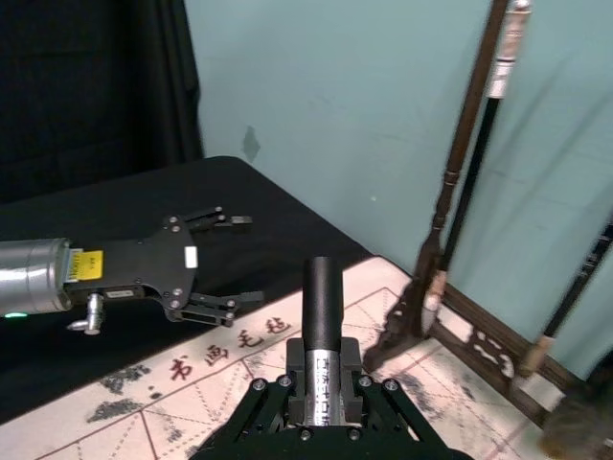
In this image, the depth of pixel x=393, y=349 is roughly 37cm.
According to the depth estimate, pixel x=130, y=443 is 31cm from the camera.
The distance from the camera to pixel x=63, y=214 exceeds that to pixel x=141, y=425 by 29cm.
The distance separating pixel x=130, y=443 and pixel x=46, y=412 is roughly 9cm.
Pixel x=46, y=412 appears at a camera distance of 33cm.
